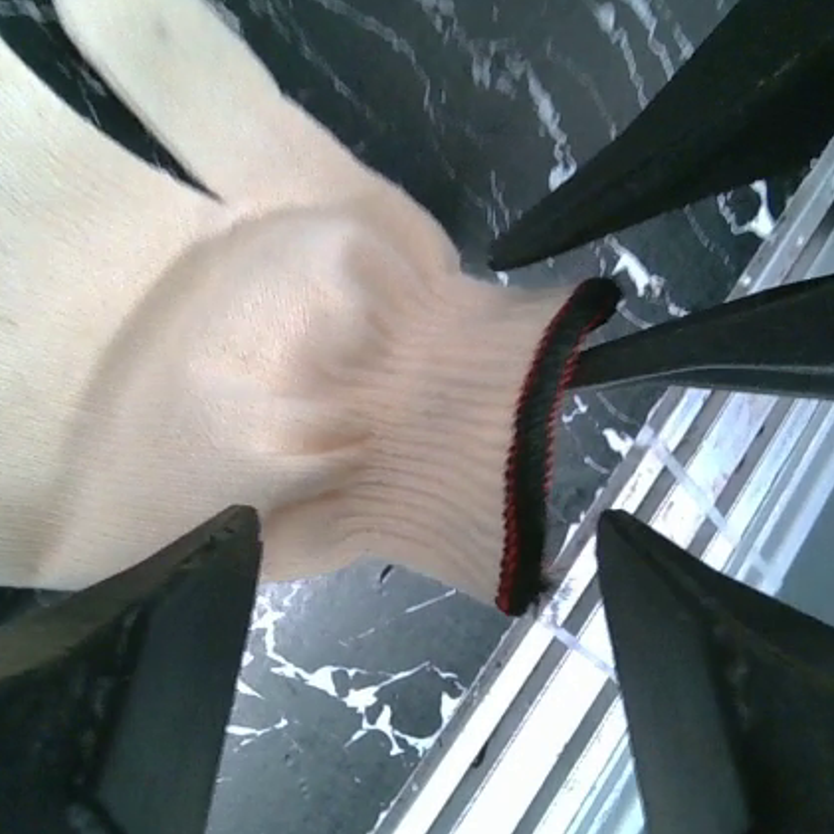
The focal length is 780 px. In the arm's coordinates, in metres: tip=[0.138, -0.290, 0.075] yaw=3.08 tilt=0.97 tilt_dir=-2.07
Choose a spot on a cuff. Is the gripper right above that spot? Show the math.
Cuff: at (537, 454)
Where the gripper would land: (373, 512)
Error right in the image ≈ 0.014 m
Error up in the image ≈ 0.014 m
Image right, in the arm's axes = (cos(yaw), sin(yaw)) = (cos(3.08), sin(3.08)) = (-0.998, 0.062)
Image up, in the arm's axes = (-sin(yaw), cos(yaw)) = (-0.062, -0.998)
Move = error right × image right + error up × image up = 0.014 × (-0.998, 0.062) + 0.014 × (-0.062, -0.998) = (-0.015, -0.013) m
Goal = tip + move = (0.138, -0.290) + (-0.015, -0.013) = (0.123, -0.303) m
Distance to move = √((-0.015)² + (-0.013)²) = 0.01985 m
Lined up (within 0.02 m)? 0.01985 < 0.02, so yes
